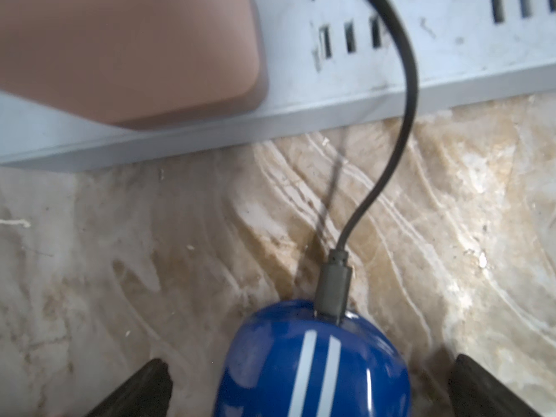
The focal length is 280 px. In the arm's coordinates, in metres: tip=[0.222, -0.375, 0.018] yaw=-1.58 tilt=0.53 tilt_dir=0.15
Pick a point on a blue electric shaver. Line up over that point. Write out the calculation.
Blue electric shaver: pixel (312, 384)
Going straight down, the gripper lands at: (309, 370)
Offset right in the picture ≈ 0.004 m
Offset up in the picture ≈ 0.010 m, after correcting for the viewing angle (in raw pixels, the point is below the landing spot)
Picture right, in the arm's axes = (cos(yaw), sin(yaw)) = (cos(-1.58), sin(-1.58)) = (-0.009, -1.000)
Picture up, in the arm's axes = (-sin(yaw), cos(yaw)) = (1.000, -0.009)
Move = offset right × picture right + offset up × picture up = 0.004 × (-0.009, -1.000) + 0.010 × (1.000, -0.009) = (0.010, -0.004) m
Target = tip + move = (0.222, -0.375) + (0.010, -0.004) = (0.232, -0.379) m
Distance to move = √(0.010² + (-0.004)²) = 0.011 m
Lined up to begin with (within 0.02 m)? 0.011 < 0.02, so yes
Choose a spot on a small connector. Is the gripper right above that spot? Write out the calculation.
Small connector: pixel (332, 290)
Going straight down, the gripper lands at: (309, 370)
Offset right in the picture ≈ 0.009 m
Offset up in the picture ≈ 0.029 m
Picture right, in the arm's axes = (cos(yaw), sin(yaw)) = (cos(-1.58), sin(-1.58)) = (-0.009, -1.000)
Picture up, in the arm's axes = (-sin(yaw), cos(yaw)) = (1.000, -0.009)
Move = offset right × picture right + offset up × picture up = 0.009 × (-0.009, -1.000) + 0.029 × (1.000, -0.009) = (0.029, -0.009) m
Target = tip + move = (0.222, -0.375) + (0.029, -0.009) = (0.251, -0.384) m
Distance to move = √(0.029² + (-0.009)²) = 0.030 m
Lined up (within 0.02 m)? 0.030 ≥ 0.02, so no
